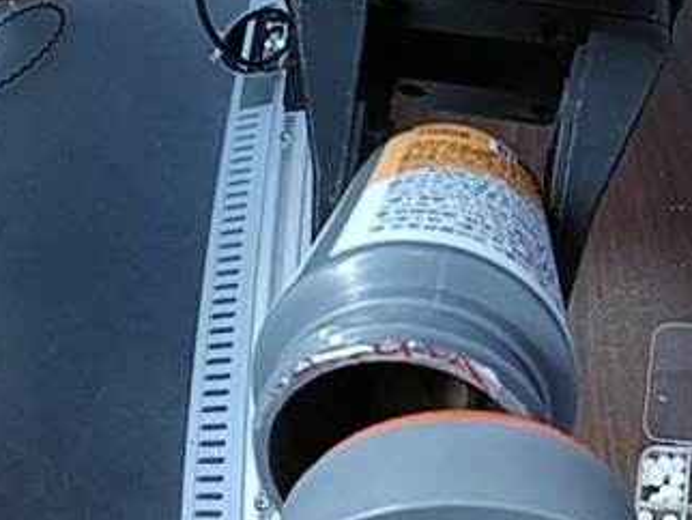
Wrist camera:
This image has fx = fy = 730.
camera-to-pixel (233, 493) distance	16.4 inches
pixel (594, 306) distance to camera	16.5 inches
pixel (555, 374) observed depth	4.1 inches
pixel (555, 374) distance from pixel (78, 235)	20.3 inches
